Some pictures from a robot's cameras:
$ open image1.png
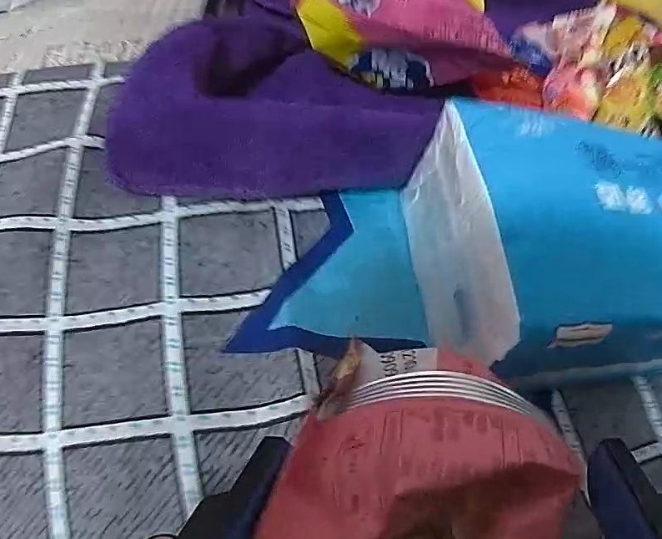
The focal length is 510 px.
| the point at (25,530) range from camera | 115 mm |
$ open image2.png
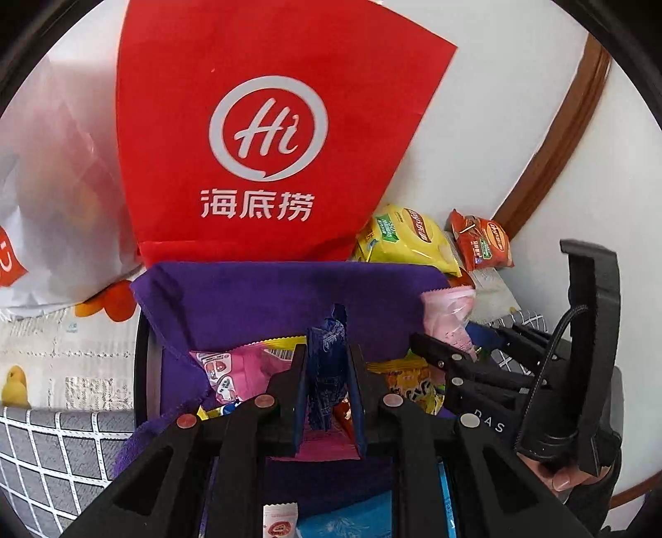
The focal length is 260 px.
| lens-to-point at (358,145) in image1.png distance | 178 mm |
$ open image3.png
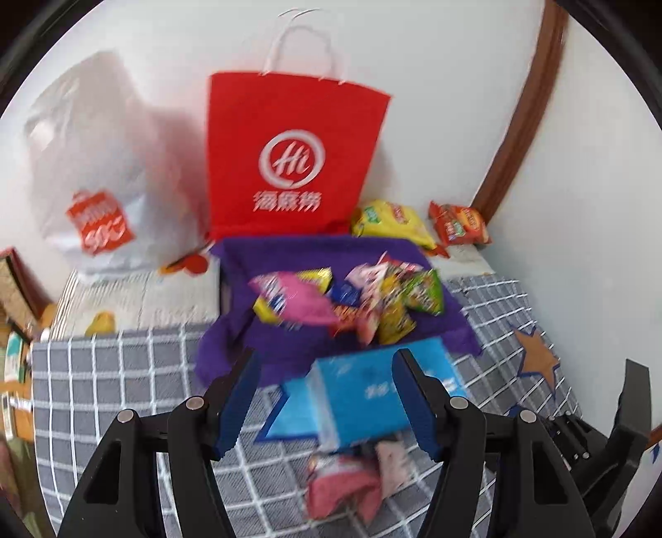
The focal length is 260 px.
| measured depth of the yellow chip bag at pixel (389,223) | 461 mm |
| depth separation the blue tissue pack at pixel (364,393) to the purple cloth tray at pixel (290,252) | 171 mm |
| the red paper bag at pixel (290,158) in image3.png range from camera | 301 mm |
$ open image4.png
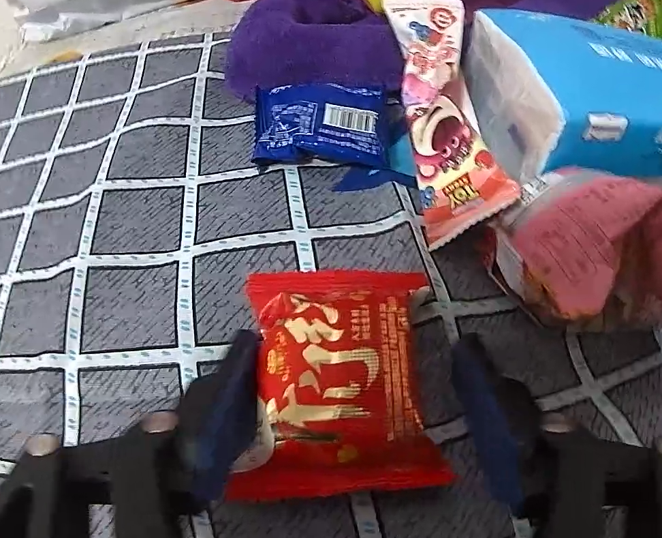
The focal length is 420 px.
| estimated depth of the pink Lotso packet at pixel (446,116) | 134 mm |
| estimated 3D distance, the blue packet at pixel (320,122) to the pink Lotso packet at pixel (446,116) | 54 mm |
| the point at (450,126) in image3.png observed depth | 430 mm |
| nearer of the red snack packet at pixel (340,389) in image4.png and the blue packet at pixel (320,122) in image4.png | The red snack packet |
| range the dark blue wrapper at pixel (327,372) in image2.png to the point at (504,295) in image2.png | 455 mm |
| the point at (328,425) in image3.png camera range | 204 mm |
